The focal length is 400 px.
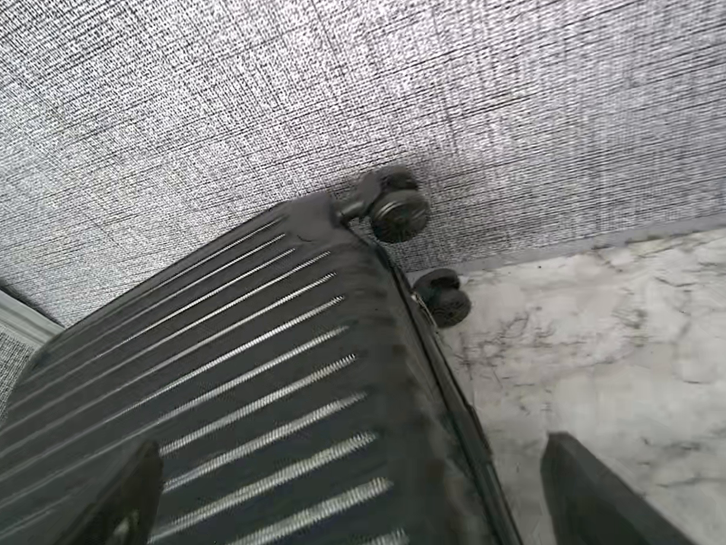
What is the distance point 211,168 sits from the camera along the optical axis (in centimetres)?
43.0

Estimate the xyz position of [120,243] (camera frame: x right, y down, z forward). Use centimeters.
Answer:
(-33.0, -3.8, 53.3)

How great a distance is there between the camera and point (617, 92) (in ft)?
1.074

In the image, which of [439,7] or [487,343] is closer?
[439,7]

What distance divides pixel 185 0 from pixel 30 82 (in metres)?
0.191

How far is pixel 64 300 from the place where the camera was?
0.643 meters

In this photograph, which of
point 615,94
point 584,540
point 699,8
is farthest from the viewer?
point 615,94

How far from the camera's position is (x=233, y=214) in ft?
1.564

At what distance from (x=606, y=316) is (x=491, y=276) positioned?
12.1cm

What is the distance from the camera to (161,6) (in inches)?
11.91

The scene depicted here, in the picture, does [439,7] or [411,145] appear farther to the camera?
[411,145]

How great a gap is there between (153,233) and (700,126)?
59.8cm

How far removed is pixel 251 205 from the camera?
46.6cm

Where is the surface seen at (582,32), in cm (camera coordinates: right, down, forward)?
(16.6, -17.0, 29.1)

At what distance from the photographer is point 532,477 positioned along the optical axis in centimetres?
36.1

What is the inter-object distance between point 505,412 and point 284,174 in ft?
1.040

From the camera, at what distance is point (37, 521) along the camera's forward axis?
0.827 feet

